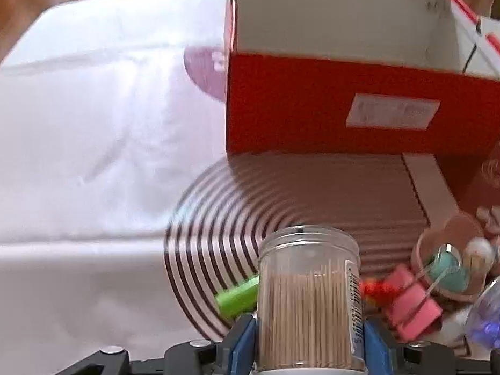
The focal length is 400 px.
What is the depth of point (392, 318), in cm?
28.0
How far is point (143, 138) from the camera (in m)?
0.35
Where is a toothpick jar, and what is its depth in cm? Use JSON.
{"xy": [309, 316], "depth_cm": 13.6}
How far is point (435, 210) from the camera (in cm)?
36.1
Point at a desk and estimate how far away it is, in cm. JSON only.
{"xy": [45, 171], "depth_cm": 31.1}
